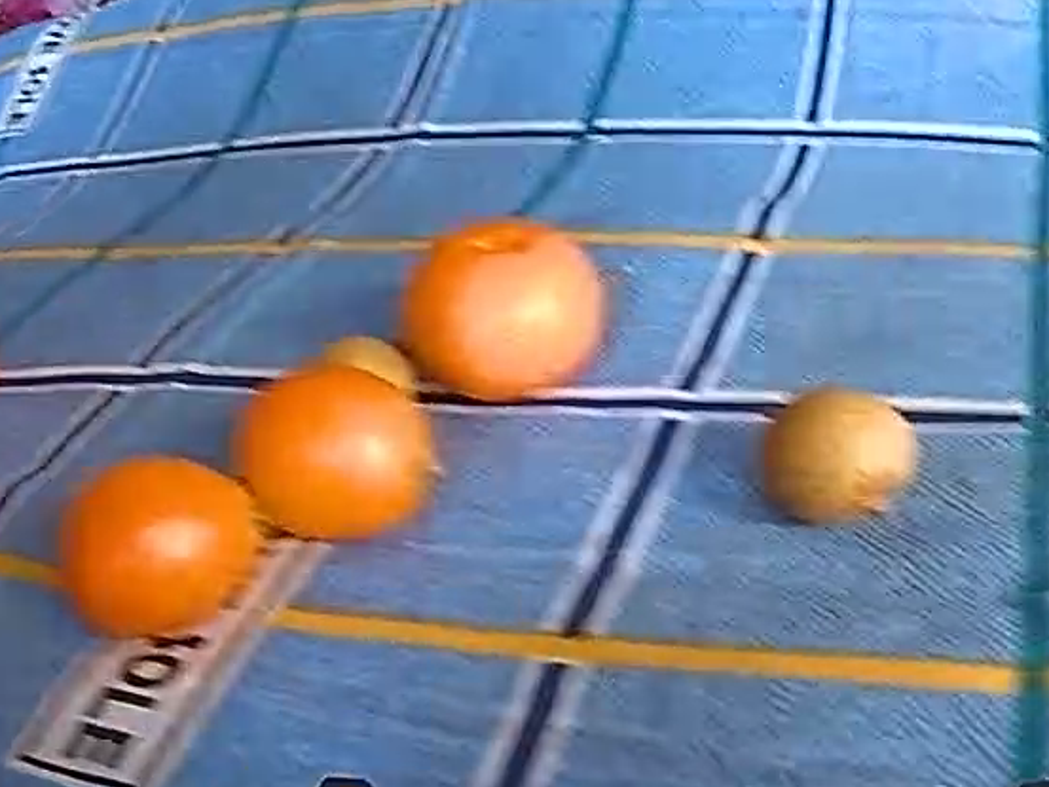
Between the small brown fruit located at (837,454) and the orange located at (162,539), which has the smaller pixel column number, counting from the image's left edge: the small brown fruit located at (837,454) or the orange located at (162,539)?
the orange
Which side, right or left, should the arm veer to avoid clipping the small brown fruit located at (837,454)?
left
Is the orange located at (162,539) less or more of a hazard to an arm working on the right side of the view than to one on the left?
less
